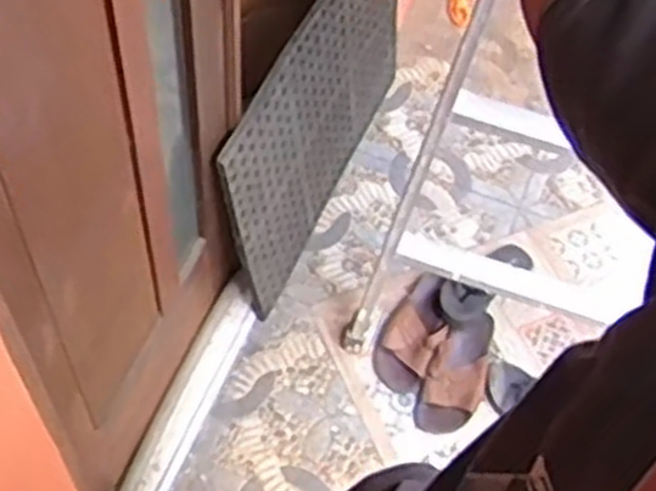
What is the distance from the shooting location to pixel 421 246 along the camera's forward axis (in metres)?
1.625

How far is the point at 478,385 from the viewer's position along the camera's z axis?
174.7 cm

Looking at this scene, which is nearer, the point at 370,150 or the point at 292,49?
the point at 292,49

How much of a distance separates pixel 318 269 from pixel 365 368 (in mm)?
246

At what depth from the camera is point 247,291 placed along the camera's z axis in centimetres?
180.3

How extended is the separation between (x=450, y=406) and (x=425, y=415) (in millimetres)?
49

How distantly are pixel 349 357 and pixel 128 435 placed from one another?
0.434m

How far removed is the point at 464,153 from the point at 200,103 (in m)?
0.849

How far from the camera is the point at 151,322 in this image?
4.979 feet

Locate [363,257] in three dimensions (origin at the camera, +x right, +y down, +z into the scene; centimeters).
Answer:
(7.2, 2.4, 194.3)

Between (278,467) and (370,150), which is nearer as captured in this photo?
(278,467)

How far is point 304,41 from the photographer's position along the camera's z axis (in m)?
1.598

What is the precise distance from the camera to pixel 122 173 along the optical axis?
120.2cm

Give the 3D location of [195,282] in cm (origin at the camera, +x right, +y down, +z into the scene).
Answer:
(-23.2, 6.5, 164.4)

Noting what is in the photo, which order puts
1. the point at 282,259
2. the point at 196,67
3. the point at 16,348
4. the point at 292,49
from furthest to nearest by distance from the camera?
the point at 282,259 > the point at 292,49 > the point at 196,67 > the point at 16,348

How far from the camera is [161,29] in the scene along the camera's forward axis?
1.169m

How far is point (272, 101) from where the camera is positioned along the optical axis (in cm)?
157.0

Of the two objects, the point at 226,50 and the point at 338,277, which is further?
the point at 338,277

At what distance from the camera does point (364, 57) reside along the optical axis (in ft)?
6.096

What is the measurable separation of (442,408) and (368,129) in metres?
0.662

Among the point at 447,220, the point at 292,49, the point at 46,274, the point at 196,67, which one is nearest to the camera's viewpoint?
the point at 46,274

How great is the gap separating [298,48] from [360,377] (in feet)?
2.009

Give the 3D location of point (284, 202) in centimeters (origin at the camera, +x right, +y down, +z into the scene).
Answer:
(-8.0, -7.9, 171.8)
